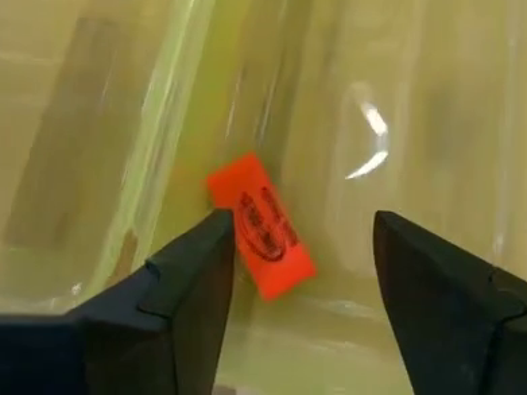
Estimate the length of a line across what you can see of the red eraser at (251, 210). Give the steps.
Physical size ≈ 4.9 cm
Edge pixels: (228, 164), (290, 287)
Size in pixels = sqrt((290 - 228)^2 + (287 - 164)^2) = 138 px
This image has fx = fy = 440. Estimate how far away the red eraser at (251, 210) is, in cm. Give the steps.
Depth = focal length * physical size / size in pixels = 440 * 4.9 / 138 = 15.6 cm
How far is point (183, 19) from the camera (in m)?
0.174
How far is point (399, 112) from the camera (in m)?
0.182
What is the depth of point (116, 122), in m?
0.161
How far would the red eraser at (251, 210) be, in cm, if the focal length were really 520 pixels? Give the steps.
Depth = focal length * physical size / size in pixels = 520 * 4.9 / 138 = 18.5 cm
